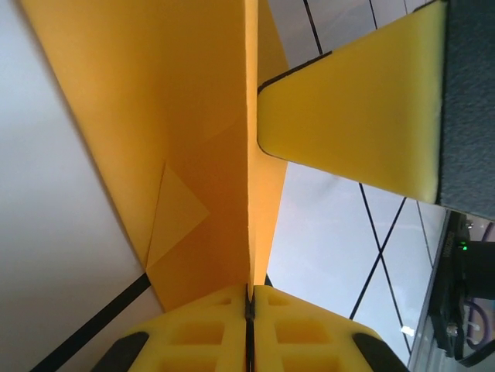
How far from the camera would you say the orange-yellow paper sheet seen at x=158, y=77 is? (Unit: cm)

8.2

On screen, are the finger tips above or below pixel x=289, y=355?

above

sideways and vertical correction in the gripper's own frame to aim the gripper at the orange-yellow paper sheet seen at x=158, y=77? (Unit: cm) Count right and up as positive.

[-2.5, 6.3]

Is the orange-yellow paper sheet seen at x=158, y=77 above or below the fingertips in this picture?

above

